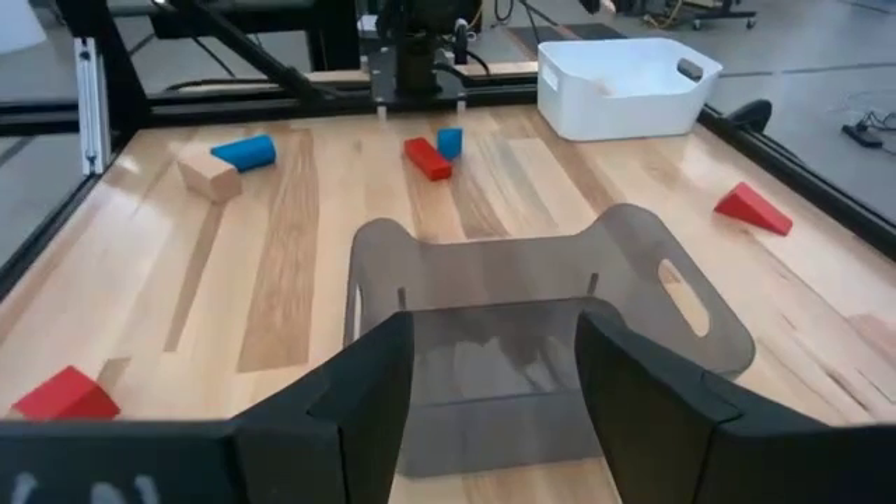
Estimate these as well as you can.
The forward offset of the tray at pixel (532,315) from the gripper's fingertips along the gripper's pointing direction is 0.205 metres.
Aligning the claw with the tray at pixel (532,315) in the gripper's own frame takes 0.047 metres right and 0.106 metres down.
